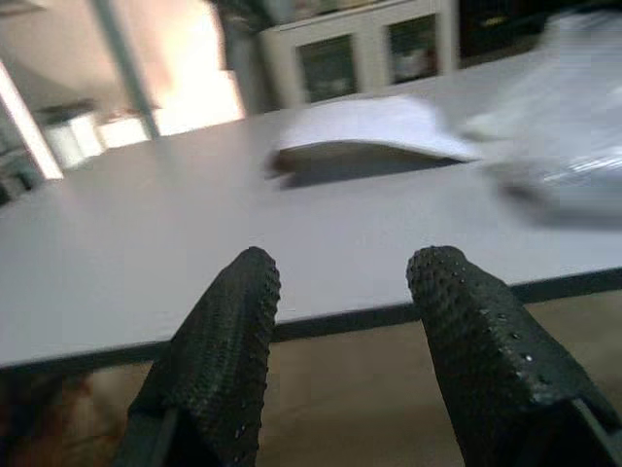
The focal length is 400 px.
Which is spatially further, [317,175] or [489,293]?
[317,175]

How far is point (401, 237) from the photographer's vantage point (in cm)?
28.1

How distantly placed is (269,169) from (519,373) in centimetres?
44.3

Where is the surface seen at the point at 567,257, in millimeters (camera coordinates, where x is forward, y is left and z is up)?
(228, -146, -15)

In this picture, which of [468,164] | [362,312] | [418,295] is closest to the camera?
[418,295]

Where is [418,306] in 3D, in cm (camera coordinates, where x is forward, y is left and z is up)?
(9.4, -2.5, -1.8)

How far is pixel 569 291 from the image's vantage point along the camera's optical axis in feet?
0.735

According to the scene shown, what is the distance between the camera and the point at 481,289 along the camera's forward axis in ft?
0.237

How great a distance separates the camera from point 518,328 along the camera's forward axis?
0.208ft

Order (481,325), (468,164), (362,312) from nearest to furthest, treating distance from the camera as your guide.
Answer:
(481,325) → (362,312) → (468,164)

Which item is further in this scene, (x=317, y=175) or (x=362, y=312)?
(x=317, y=175)

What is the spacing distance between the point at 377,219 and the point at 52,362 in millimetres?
244

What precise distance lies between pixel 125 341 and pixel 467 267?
231 mm

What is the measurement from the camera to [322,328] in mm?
237

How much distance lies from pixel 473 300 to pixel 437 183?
0.295 m

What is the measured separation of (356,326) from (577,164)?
0.176 metres

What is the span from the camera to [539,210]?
0.270m

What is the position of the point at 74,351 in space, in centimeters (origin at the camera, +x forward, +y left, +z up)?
(25.0, 15.2, -7.6)

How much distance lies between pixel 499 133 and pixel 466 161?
5.7 cm

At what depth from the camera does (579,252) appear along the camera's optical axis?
22.9 centimetres

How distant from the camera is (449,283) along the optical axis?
7.9 cm

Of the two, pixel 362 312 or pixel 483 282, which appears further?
pixel 362 312

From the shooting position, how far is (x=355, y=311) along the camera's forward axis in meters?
0.231
